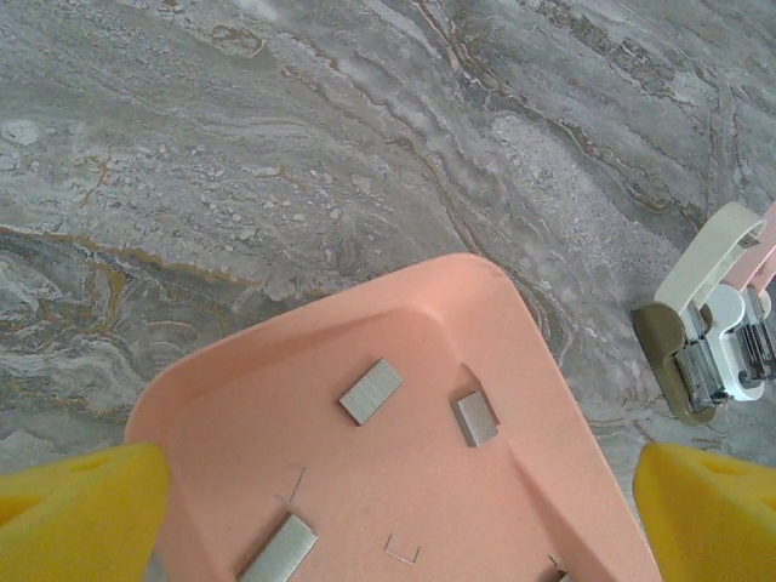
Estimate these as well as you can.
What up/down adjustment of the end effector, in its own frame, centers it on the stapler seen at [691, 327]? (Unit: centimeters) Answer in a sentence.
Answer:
The up/down offset of the stapler seen at [691, 327] from the tool axis, in the gripper's own frame, is 4.7 cm down.
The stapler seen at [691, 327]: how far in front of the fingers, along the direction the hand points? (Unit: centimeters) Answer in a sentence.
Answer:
Only counting the approach direction, the stapler seen at [691, 327] is forward of the fingertip plane by 14.0 cm.
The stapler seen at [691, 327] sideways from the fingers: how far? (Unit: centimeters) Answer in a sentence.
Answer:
Laterally, the stapler seen at [691, 327] lies away from the gripper tips by 14.7 cm to the right.
